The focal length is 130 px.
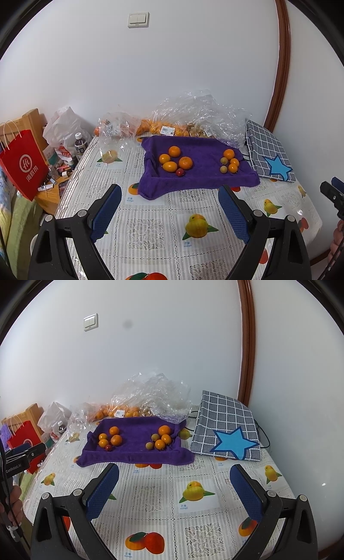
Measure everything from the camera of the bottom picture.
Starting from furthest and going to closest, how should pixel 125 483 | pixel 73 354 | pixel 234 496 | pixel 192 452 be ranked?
1. pixel 73 354
2. pixel 192 452
3. pixel 125 483
4. pixel 234 496

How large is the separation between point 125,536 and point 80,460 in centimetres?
29.0

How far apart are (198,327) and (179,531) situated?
0.757 m

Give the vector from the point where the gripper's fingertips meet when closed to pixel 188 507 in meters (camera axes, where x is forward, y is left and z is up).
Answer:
(0.133, -0.031, -0.149)

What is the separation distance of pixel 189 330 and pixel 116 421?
0.543 m

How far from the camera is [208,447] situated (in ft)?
1.305

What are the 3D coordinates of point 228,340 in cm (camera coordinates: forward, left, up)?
(53.2, -27.6, 43.8)

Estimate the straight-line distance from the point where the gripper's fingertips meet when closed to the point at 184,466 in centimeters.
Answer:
25.6

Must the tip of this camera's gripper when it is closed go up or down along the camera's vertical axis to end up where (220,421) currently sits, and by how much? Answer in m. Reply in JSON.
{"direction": "up", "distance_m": 0.059}

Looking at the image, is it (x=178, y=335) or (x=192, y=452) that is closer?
(x=192, y=452)

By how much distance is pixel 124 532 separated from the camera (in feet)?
0.674

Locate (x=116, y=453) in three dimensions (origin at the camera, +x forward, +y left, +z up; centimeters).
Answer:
(36.7, 17.6, -8.0)

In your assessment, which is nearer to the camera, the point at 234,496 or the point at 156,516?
the point at 156,516

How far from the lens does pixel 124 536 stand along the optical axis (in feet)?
0.652

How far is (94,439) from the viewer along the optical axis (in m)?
0.434

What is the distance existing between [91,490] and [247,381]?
75.5 cm

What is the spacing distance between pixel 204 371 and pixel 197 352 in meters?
0.106

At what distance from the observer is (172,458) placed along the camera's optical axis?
0.371 metres

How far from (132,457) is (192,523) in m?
0.248

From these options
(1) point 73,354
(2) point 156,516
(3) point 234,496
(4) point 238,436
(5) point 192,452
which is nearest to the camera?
(2) point 156,516

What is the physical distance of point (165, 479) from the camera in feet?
1.102

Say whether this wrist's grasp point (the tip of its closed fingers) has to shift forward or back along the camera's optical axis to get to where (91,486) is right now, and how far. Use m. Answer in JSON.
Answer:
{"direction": "back", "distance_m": 0.057}

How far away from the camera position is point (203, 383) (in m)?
0.663

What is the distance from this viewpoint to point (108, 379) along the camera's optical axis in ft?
2.018

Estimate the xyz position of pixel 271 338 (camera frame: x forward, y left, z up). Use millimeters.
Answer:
(353, -416, 377)

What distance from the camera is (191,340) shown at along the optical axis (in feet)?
1.767

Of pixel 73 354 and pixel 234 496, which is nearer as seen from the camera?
pixel 234 496
